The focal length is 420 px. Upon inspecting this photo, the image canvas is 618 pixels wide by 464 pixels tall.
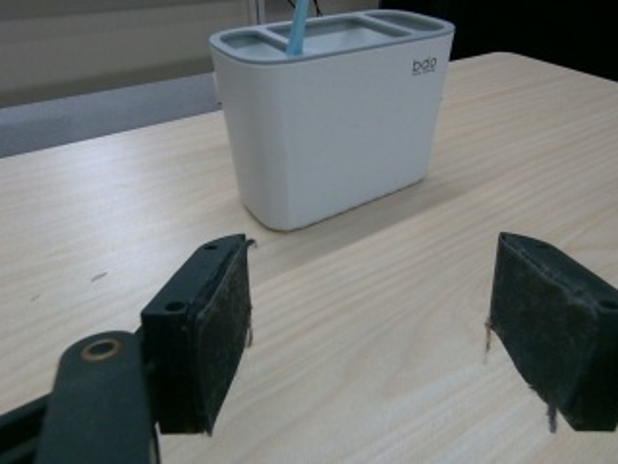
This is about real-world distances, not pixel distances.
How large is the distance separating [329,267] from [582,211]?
0.193m

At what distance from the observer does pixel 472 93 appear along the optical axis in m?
0.480

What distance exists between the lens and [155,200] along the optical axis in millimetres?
317

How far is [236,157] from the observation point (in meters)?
0.278

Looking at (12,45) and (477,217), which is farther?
(12,45)

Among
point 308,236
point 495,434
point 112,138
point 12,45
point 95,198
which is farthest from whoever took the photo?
point 12,45

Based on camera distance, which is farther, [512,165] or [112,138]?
[112,138]

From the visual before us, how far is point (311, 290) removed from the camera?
238mm

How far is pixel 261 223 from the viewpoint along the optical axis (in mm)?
290

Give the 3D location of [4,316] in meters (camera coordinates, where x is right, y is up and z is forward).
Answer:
(-0.159, -0.044, 0.231)

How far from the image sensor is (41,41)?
126.8 cm

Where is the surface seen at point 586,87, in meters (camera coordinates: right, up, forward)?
(0.343, 0.178, 0.491)

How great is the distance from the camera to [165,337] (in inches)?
2.72

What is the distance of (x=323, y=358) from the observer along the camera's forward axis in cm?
20.2

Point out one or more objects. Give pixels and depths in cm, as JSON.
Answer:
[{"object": "holder", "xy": [337, 116], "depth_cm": 24.2}, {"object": "light blue stick", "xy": [300, 28], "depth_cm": 21.1}]

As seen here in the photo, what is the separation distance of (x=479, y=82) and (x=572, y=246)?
1.059ft

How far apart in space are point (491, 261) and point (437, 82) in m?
0.122

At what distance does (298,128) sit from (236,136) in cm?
4.7
